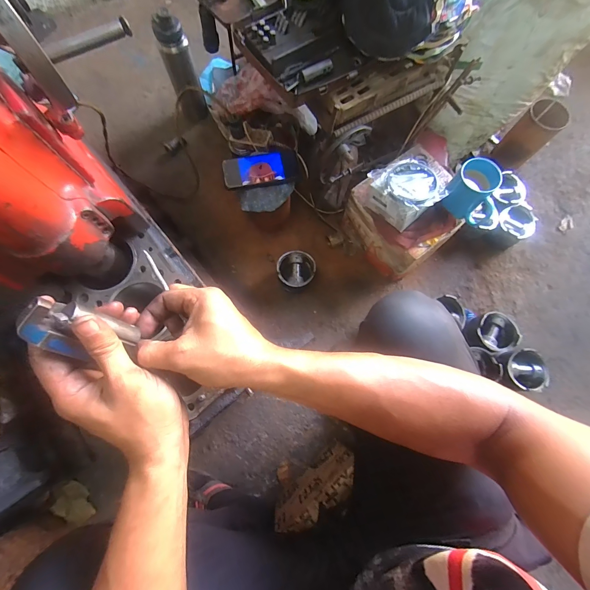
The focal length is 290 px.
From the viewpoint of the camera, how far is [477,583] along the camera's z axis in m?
0.240

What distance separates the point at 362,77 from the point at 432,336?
48.2cm

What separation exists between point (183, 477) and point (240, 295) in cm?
55.2

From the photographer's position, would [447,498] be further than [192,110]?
No

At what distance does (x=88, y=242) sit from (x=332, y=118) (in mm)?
437

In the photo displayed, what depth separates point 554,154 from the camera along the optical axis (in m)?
0.920

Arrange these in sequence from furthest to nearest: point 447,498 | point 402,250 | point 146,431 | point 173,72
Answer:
point 173,72 > point 402,250 > point 447,498 > point 146,431

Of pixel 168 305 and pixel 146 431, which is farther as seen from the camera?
pixel 168 305

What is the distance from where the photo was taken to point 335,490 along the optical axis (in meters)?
0.513

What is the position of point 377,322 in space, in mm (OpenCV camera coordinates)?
(100, 33, 354)

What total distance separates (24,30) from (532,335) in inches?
40.97

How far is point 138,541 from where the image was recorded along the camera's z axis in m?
0.221

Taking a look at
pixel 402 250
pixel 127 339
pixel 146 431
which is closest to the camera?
pixel 146 431

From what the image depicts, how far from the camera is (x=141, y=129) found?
35.65 inches

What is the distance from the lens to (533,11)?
62.4cm

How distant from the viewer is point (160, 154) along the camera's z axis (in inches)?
35.82

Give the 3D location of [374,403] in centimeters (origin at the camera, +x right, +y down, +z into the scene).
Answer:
(7.0, 9.5, 25.9)

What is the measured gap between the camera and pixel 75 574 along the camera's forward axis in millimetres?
286

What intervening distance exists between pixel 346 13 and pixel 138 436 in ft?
2.195

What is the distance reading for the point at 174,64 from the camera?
766 millimetres

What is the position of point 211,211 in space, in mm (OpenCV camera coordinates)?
(-236, -238, 836)

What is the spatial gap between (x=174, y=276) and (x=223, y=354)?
278mm

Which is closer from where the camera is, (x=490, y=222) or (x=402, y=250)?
(x=402, y=250)
